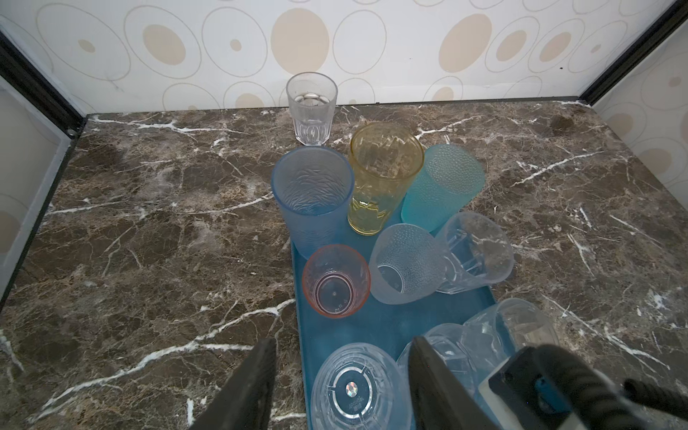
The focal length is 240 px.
Q1. How far ahead of your fingertips is the frosted blue tumbler @ x=435, y=197, counting only the way the gripper faces (centimeters)? Just the number.
A1. 21.2

Q2. How far ahead of your fingertips is the tray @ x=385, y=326, counting only the way the gripper faces (centimeters)? Just the number.
A2. 15.9

Q3. If you want to line up with the tray, is it a left or a right move?
A3. right

Q4. Horizontal alignment with the frosted blue tumbler @ x=435, y=197 requires moving which way, left or right?
A4. right

